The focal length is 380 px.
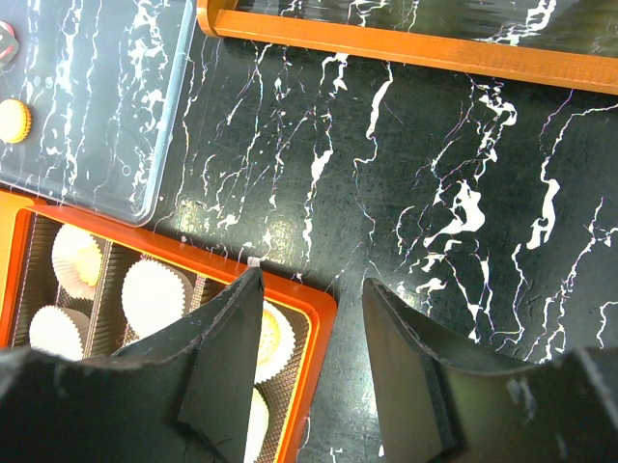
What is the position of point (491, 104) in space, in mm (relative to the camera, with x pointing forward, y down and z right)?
(283, -99, 134)

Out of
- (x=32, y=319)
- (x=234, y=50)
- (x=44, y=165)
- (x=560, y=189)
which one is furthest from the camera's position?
(x=44, y=165)

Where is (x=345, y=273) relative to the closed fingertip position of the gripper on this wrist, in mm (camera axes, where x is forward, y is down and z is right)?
(172, 13, 29)

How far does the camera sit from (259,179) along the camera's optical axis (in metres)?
0.345

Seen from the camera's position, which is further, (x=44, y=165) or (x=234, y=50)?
(x=44, y=165)

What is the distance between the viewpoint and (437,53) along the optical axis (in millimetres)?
272

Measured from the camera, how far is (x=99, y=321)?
0.354 meters

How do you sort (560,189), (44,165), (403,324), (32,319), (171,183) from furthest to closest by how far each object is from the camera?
(44,165) > (32,319) > (171,183) > (560,189) > (403,324)

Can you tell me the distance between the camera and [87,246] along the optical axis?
1.273 feet

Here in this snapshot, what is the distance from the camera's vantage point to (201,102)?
1.189 ft

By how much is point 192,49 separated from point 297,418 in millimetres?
344

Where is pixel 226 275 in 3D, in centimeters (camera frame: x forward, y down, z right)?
(29.6, 3.1, -6.8)

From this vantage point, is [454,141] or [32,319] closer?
[454,141]

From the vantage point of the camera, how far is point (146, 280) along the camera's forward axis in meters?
0.346

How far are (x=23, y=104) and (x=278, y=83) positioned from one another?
0.323 meters

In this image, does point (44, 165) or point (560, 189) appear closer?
point (560, 189)

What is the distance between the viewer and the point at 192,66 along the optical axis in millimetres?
364

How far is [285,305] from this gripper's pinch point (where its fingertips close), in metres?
0.137

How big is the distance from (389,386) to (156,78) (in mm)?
388

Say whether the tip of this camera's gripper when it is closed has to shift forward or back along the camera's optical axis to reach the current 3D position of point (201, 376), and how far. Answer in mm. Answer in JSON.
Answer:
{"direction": "back", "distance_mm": 75}

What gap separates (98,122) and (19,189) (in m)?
0.142

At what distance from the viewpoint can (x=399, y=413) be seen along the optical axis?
3.31 inches

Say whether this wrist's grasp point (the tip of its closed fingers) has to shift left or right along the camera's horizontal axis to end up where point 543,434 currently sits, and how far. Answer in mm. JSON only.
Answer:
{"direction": "right", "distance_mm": 24}

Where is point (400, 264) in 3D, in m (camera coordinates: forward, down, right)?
(0.306, 0.024, 0.071)

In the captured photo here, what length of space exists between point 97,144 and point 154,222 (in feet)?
0.375

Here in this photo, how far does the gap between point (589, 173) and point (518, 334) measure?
0.413 feet

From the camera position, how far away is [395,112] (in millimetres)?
305
